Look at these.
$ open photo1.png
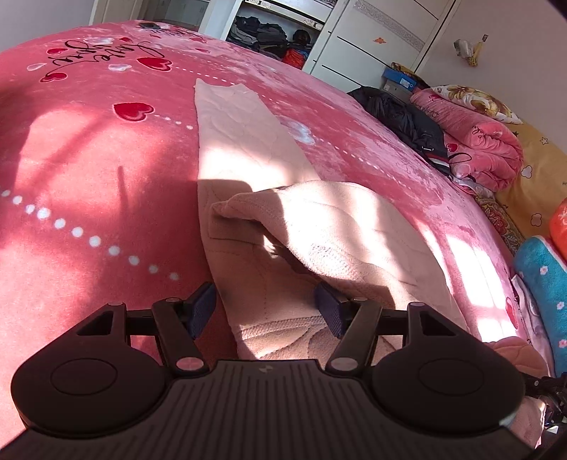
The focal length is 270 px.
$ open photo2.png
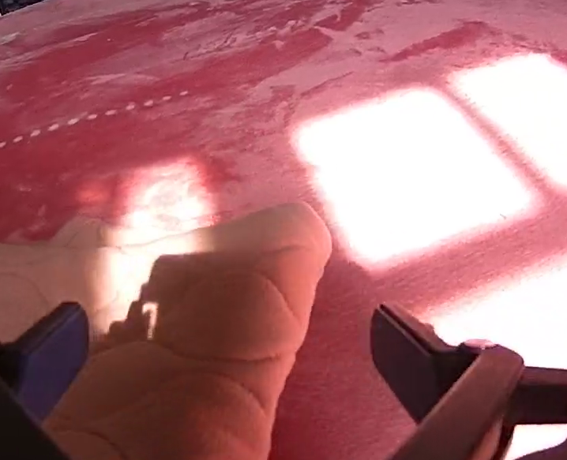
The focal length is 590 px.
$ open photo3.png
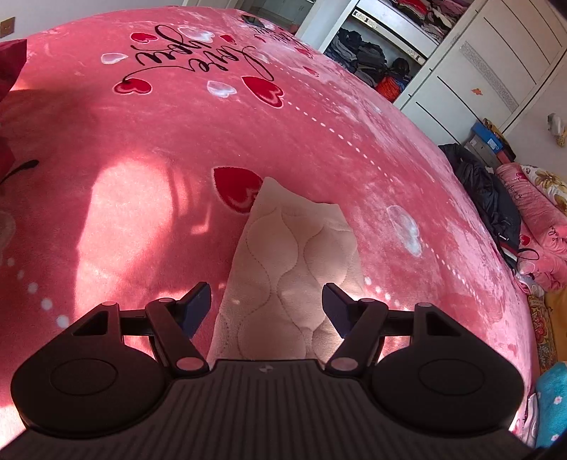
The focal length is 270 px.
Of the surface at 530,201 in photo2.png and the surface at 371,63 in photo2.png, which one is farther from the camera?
My answer is the surface at 371,63 in photo2.png.
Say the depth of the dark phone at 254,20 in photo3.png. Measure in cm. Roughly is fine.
That's 82 centimetres.
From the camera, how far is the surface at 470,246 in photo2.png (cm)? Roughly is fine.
Maybe 26 centimetres.
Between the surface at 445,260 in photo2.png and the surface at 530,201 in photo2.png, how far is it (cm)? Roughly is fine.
Roughly 6 centimetres in a straight line.
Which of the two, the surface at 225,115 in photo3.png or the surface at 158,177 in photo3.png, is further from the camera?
Farther: the surface at 225,115 in photo3.png
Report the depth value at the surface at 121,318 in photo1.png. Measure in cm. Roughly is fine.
Looks like 7 centimetres.
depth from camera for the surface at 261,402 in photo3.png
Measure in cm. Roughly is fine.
5 centimetres or so.
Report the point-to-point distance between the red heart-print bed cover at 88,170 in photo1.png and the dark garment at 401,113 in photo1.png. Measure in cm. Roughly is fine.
About 107 centimetres, straight-line.
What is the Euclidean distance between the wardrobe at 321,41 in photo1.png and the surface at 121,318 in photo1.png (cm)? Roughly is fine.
Looks like 216 centimetres.
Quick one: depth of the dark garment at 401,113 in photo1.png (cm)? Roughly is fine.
Approximately 89 centimetres.
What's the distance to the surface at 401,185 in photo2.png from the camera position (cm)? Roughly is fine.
Roughly 31 centimetres.
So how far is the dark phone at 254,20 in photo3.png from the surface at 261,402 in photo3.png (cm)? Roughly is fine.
Just about 115 centimetres.
